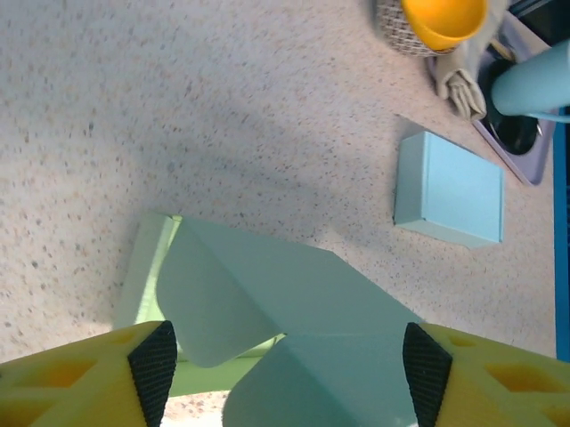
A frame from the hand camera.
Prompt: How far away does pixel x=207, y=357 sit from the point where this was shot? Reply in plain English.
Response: The distance between the lens and pixel x=207, y=357 is 160 millimetres.

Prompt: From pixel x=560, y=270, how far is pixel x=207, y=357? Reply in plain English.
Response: The Euclidean distance from pixel x=560, y=270 to pixel x=207, y=357 measures 679 millimetres.

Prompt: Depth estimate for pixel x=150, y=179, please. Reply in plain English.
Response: The camera is separated from pixel x=150, y=179 by 274 millimetres.

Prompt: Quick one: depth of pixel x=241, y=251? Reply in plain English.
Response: The image puts pixel x=241, y=251 at a depth of 195 millimetres.

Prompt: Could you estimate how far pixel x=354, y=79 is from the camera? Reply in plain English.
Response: The image puts pixel x=354, y=79 at a depth of 395 millimetres.

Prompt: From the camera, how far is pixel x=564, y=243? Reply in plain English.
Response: The depth at pixel x=564, y=243 is 612 millimetres.

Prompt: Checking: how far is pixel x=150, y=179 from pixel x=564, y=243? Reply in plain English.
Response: distance from pixel x=150, y=179 to pixel x=564, y=243 is roughly 698 millimetres

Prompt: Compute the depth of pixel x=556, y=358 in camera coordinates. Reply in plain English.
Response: By my estimate, pixel x=556, y=358 is 559 millimetres from the camera.

